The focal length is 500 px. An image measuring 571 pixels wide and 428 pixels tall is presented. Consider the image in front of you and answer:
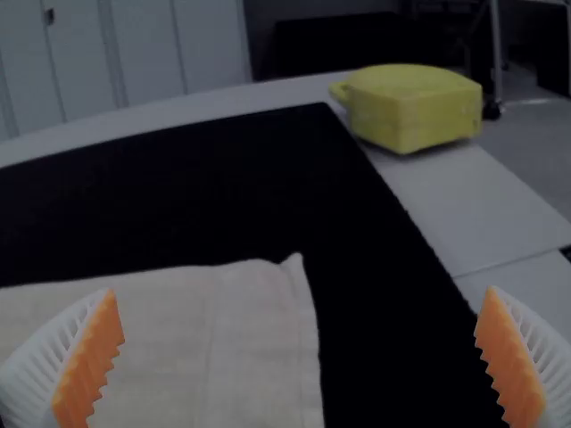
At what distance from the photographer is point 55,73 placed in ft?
10.30

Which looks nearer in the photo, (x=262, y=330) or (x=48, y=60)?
(x=262, y=330)

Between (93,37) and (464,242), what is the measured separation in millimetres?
3336

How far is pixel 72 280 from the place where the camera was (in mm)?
470

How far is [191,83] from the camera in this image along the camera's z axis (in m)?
3.40

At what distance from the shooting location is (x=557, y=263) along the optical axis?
0.44 meters

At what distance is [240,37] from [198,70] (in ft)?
1.28

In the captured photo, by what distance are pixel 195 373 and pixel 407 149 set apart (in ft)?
1.41

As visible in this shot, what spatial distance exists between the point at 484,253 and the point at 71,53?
3440 mm

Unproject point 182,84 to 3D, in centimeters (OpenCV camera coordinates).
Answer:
(-79.5, -101.0, 339.0)

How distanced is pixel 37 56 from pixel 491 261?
358.3cm

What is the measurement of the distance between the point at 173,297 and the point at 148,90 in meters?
3.26

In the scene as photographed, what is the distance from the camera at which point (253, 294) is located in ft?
1.39

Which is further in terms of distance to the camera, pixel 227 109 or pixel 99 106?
pixel 99 106

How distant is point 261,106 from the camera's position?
938 mm

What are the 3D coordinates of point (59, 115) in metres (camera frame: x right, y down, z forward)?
(-1.790, -0.829, 3.319)

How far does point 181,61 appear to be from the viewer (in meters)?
3.30

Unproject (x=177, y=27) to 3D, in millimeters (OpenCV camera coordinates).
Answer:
(-807, -1389, 3161)

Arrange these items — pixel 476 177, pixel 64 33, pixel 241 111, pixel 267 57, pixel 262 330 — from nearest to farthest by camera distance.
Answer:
1. pixel 262 330
2. pixel 476 177
3. pixel 241 111
4. pixel 64 33
5. pixel 267 57

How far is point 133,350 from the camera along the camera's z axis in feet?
1.23

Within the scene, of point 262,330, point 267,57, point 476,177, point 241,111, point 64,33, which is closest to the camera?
point 262,330

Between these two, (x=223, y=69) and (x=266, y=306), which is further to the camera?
(x=223, y=69)

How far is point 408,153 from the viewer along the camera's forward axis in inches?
27.30
